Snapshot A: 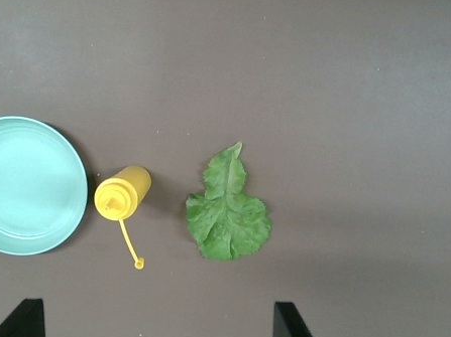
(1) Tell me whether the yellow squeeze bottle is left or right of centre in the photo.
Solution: left
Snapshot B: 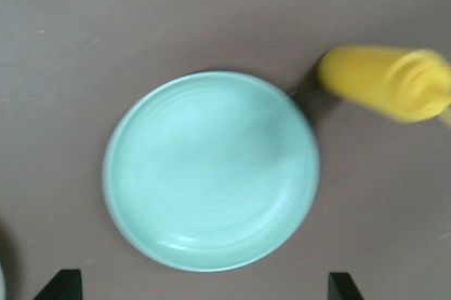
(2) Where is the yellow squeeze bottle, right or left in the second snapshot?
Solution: right
